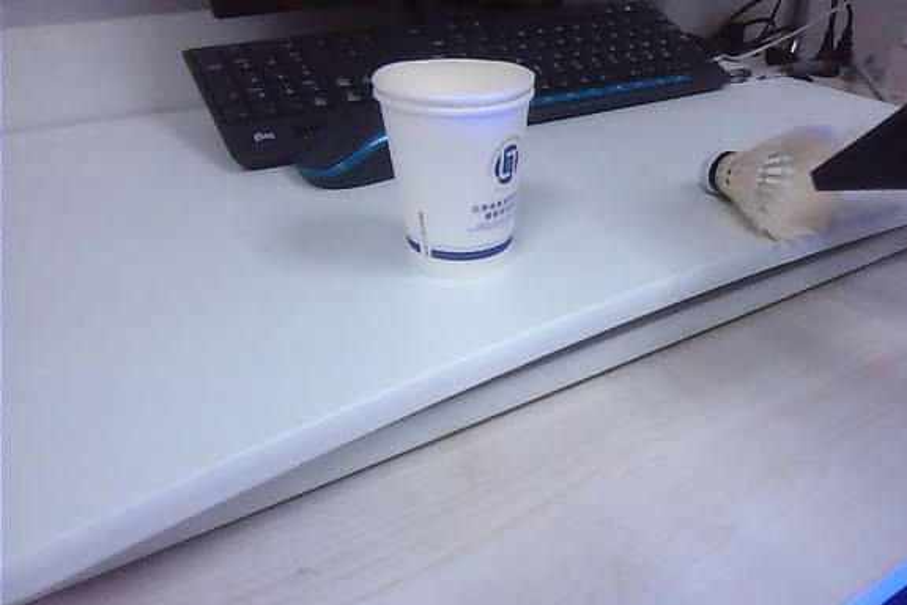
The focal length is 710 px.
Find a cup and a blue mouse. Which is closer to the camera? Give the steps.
Cup: at (459, 166), depth: about 31.6 cm
Blue mouse: at (348, 153), depth: about 43.7 cm
Comparison: 31.6 < 43.7
Closer: cup
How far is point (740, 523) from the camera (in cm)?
29.0
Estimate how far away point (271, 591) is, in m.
0.262
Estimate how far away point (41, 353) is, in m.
0.291
